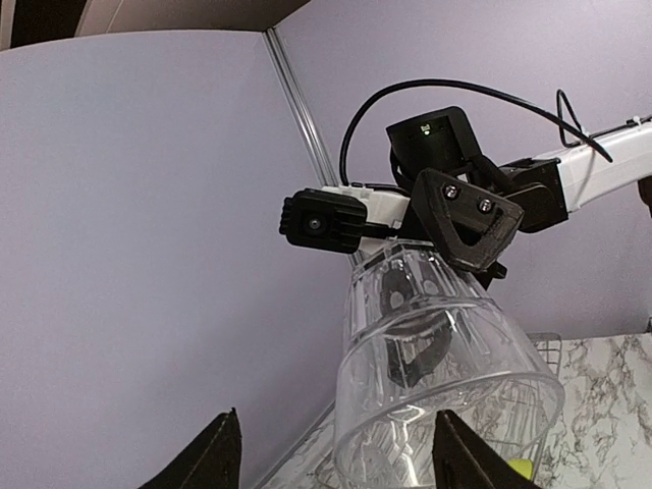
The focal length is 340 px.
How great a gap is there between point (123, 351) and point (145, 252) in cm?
17.2

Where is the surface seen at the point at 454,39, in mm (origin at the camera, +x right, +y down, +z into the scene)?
(253, -438, 587)

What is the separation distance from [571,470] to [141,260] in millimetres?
770

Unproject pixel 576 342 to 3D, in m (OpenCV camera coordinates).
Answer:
(0.539, 0.201, 0.612)

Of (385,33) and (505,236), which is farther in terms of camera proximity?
(385,33)

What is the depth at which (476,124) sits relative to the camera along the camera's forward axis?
0.636 meters

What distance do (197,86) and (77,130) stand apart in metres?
0.279

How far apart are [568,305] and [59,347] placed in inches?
38.71

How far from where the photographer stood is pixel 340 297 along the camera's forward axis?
885mm

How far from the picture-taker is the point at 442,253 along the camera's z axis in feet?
0.540

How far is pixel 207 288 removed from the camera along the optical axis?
0.610 meters

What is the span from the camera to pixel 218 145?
26.22 inches

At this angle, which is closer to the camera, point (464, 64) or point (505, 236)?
point (505, 236)

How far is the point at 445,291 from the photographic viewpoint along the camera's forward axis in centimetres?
13.6

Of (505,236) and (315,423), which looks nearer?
(505,236)

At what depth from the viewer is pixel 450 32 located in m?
0.585

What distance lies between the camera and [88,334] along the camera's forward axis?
0.432 metres
